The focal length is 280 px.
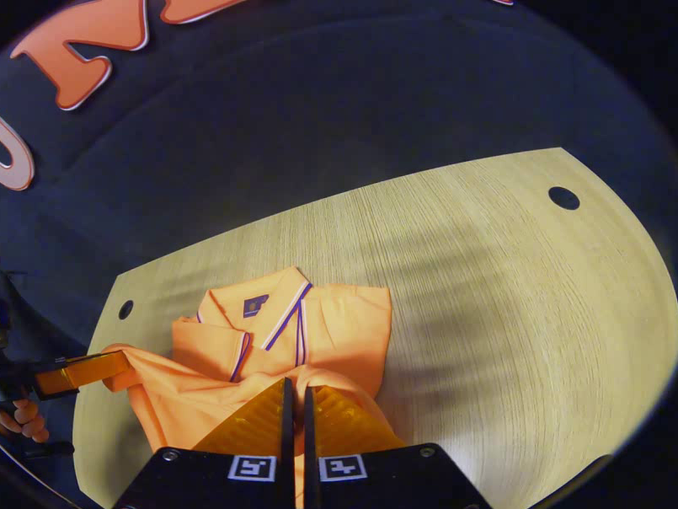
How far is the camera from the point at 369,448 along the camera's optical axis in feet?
0.239

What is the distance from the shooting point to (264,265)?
38.2cm

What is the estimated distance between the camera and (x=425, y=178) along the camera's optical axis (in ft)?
1.310

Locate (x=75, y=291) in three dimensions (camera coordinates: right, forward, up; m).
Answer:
(-0.716, 0.471, -0.104)

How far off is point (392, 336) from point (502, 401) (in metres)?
0.135

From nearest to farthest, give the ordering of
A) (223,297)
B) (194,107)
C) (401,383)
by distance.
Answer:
1. (401,383)
2. (194,107)
3. (223,297)

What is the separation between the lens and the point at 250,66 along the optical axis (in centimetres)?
21.5

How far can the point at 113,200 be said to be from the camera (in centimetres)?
33.6

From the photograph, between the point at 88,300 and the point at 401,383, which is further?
the point at 88,300

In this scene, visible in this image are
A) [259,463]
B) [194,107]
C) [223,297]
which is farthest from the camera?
[223,297]

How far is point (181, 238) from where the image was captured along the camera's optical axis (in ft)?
1.520

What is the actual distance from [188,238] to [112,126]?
29.1 centimetres

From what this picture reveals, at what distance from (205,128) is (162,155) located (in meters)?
0.083

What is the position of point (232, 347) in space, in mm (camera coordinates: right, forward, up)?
(-120, 279, -123)

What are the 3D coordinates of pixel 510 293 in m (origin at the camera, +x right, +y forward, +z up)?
(0.183, 0.240, -0.042)

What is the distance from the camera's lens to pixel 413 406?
19.8 centimetres

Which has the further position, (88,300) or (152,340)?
(88,300)

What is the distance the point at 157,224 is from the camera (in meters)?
0.414

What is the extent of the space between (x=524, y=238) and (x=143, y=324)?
604mm

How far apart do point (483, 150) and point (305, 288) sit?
36.9cm

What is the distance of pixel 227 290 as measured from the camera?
0.355 meters

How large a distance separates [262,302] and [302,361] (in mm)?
112

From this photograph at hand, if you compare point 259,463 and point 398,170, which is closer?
point 259,463
